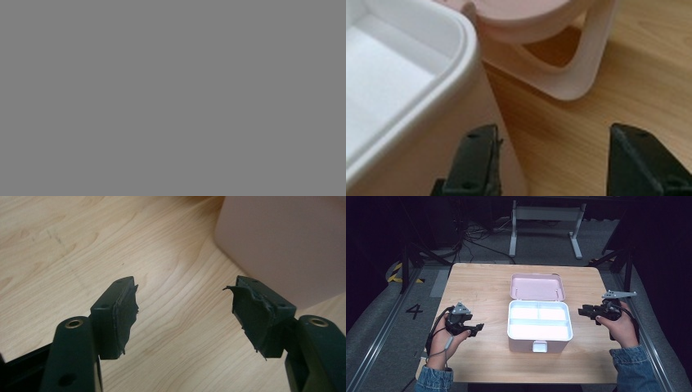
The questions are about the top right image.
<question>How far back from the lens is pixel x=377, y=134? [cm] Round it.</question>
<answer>Pixel x=377, y=134 sits about 12cm away.</answer>
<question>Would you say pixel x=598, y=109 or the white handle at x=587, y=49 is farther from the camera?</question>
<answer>The more distant is pixel x=598, y=109.</answer>
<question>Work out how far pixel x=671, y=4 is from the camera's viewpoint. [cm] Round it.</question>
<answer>Roughly 33cm from the viewpoint.</answer>
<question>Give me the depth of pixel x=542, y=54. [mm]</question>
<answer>Roughly 319mm from the viewpoint.</answer>
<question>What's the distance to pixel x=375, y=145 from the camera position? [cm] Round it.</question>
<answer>Pixel x=375, y=145 sits about 12cm away.</answer>
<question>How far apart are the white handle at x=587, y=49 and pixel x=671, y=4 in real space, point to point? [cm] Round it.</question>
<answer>About 14cm.</answer>
